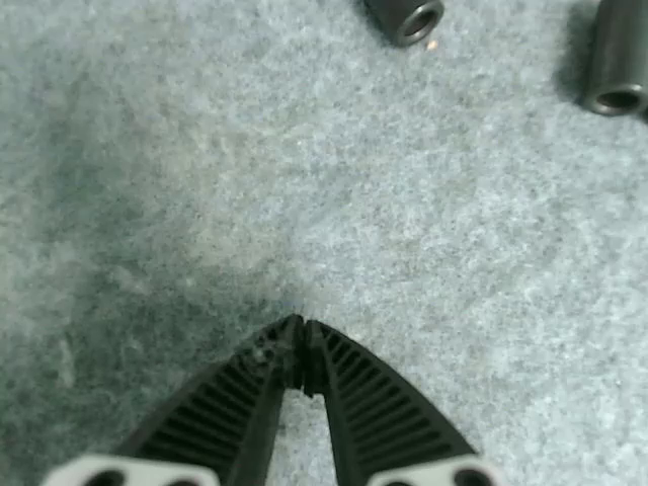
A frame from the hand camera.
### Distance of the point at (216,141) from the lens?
I'd estimate 14 cm.

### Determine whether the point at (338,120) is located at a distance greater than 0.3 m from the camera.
No

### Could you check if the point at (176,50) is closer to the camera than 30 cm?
Yes

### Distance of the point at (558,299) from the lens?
Estimated at 14 cm.

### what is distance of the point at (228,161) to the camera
It's about 14 cm away.

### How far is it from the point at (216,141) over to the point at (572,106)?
Around 11 cm, point to point.

